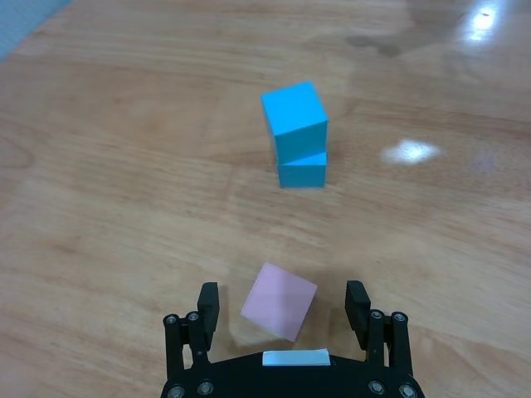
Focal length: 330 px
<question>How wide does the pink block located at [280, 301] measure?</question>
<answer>Roughly 30mm</answer>
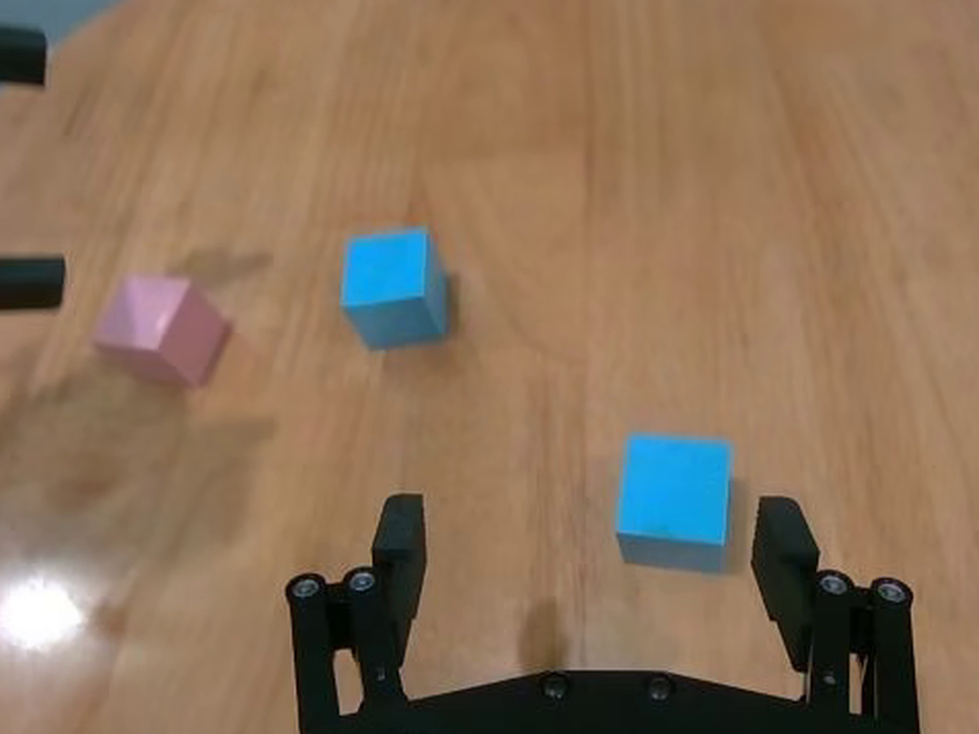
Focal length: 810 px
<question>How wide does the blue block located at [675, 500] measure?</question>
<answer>Roughly 31mm</answer>
